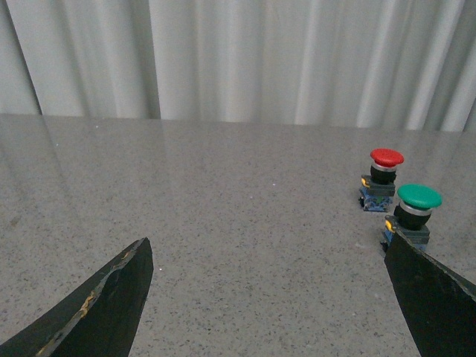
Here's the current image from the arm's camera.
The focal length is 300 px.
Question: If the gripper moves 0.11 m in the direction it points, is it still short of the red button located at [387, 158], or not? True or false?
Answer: true

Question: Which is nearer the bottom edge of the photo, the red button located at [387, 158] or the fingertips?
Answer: The fingertips are closer to the bottom edge than the red button located at [387, 158].

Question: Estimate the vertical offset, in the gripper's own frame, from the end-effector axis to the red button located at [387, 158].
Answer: It's 0.081 m down.

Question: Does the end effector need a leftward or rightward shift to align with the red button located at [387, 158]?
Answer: Easy: right.

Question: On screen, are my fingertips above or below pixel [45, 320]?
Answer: The fingertips appear above pixel [45, 320] in the 2D image.

